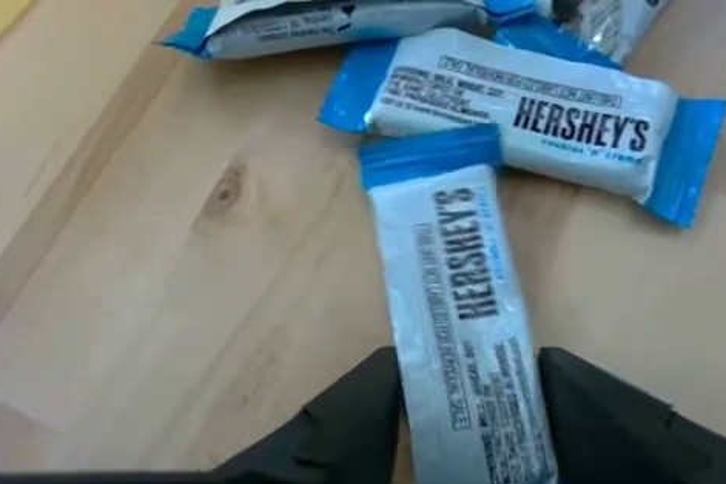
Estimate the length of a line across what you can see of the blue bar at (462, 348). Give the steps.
Physical size ≈ 2.5 cm
Opposite edges: (398, 358), (533, 339)
Apparent size = √((533 - 398)² + (358 - 339)²) = 136 px
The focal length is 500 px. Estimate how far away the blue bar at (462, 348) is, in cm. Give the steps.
Distance = focal length × physical size / apparent size = 500 × 2.5 / 136 = 9.2 cm
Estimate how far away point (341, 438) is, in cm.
6.5
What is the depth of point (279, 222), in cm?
10.7
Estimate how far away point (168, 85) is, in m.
0.119
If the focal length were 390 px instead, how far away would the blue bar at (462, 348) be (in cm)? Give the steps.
Distance = focal length × physical size / apparent size = 390 × 2.5 / 136 = 7.2 cm
